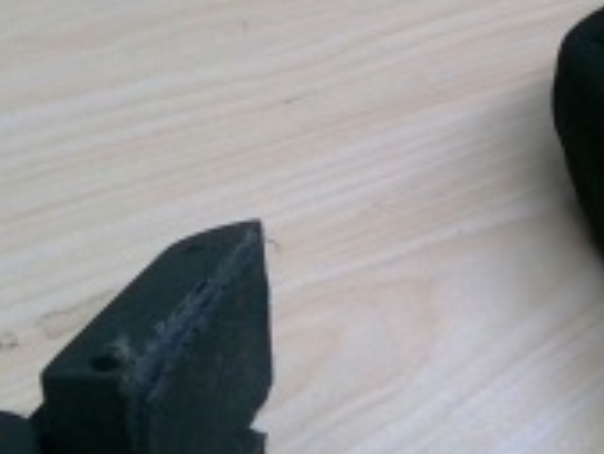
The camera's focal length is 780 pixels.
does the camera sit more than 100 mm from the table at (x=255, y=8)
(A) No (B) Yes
B
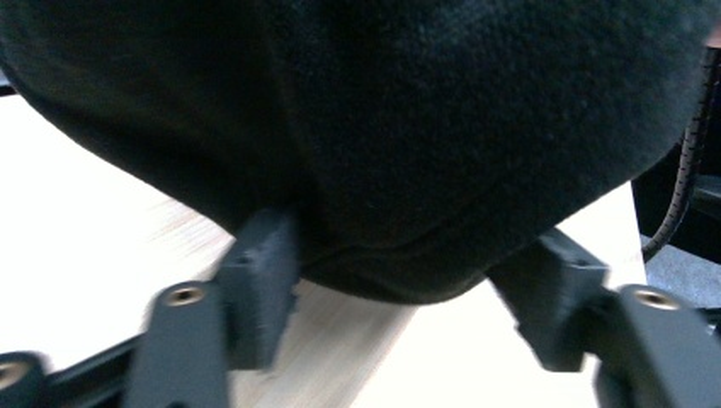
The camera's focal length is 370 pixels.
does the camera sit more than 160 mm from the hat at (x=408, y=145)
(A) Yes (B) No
B
